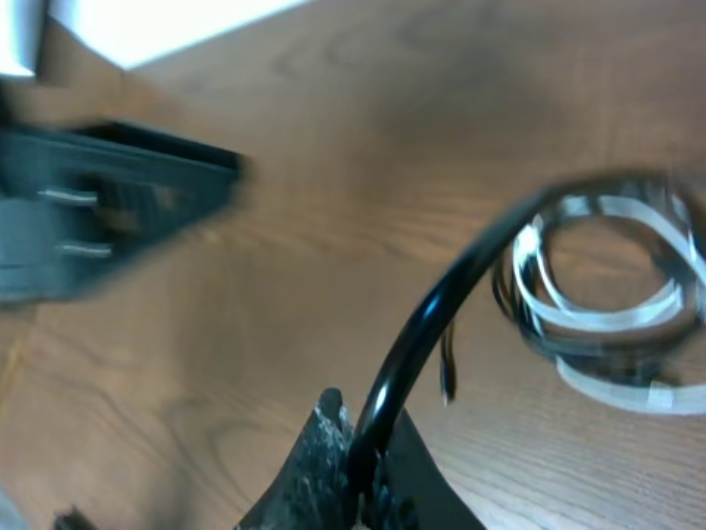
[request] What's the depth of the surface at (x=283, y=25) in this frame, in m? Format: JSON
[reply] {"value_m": 0.655}
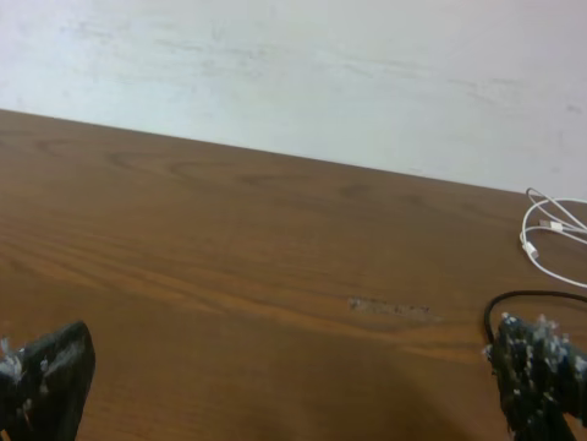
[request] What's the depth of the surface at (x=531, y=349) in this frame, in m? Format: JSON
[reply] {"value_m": 0.083}
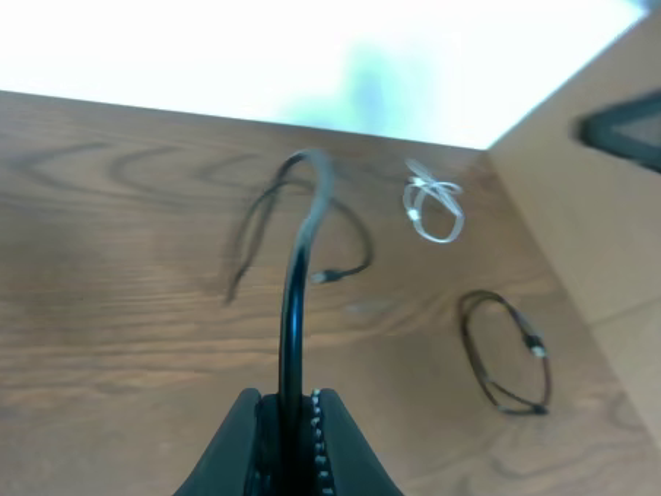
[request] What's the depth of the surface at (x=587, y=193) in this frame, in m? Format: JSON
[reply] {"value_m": 0.911}
